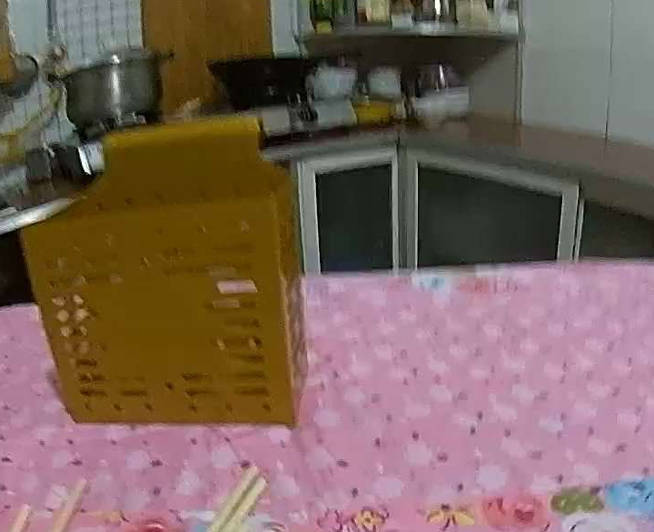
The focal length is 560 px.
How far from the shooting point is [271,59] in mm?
1410

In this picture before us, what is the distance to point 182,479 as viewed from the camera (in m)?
0.272

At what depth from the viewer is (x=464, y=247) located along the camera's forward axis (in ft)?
4.605

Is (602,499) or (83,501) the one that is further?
(83,501)

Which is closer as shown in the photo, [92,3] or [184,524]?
[184,524]

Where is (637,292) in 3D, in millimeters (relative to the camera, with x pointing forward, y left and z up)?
(461, -284, -15)

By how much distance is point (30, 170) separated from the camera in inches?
56.13

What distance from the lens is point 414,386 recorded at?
340 millimetres

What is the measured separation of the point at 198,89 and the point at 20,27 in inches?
23.97

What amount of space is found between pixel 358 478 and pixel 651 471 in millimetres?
159

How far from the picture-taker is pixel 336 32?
176.1 cm

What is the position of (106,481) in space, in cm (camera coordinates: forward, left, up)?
(27.3, 12.4, -11.1)

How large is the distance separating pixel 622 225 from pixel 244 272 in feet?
3.123

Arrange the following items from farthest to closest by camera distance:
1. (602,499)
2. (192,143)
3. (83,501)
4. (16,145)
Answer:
1. (16,145)
2. (192,143)
3. (83,501)
4. (602,499)

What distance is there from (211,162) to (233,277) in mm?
94

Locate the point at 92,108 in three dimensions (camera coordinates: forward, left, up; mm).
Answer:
(1210, 555, 389)

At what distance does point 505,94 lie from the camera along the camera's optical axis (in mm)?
1815

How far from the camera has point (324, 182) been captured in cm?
138.3

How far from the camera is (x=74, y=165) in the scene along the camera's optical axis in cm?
119.6

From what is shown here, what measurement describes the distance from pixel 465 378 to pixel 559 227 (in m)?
0.883

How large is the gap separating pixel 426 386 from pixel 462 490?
3.77 inches

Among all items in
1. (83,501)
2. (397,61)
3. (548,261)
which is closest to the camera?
(83,501)

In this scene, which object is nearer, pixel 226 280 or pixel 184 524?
pixel 184 524
